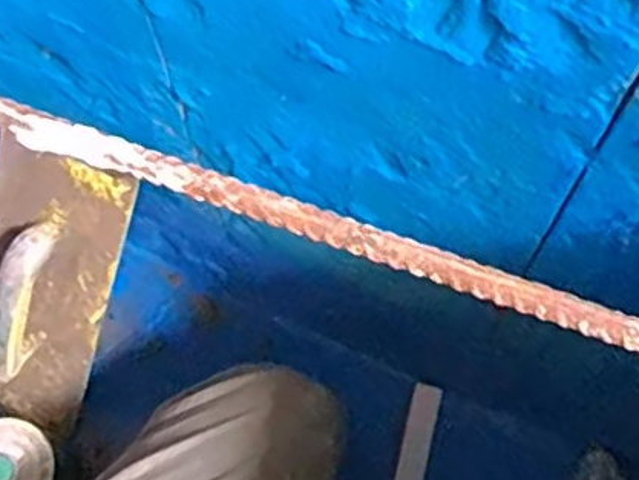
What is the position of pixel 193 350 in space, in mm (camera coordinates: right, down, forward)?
(-147, 129, 1013)

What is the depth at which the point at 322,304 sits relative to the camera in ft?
3.232

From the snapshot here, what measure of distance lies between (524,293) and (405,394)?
761 mm

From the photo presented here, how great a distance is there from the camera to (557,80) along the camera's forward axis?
403mm

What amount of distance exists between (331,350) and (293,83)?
1.718 feet

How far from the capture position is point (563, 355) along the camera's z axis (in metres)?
0.927

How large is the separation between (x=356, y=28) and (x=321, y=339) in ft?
1.961

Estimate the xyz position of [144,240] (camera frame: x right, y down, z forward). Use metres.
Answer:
(-0.194, 0.000, 0.967)

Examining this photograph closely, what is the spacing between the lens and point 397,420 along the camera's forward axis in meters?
0.965

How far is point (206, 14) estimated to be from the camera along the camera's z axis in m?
0.492

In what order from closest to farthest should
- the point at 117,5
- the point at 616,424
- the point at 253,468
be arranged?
the point at 117,5 < the point at 253,468 < the point at 616,424

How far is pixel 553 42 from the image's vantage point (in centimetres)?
38.2

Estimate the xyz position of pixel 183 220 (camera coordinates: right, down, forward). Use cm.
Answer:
(-14.9, -2.2, 95.1)

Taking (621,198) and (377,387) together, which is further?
(377,387)

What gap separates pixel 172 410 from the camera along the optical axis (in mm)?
771

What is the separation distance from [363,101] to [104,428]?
0.651 metres

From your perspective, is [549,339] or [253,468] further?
[549,339]

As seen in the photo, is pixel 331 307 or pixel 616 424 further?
pixel 331 307

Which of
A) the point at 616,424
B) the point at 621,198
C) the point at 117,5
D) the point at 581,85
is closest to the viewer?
the point at 581,85

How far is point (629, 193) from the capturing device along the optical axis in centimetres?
45.9

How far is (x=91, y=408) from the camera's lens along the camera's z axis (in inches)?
39.71

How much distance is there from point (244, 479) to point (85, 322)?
277 mm

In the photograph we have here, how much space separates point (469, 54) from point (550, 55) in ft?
0.141
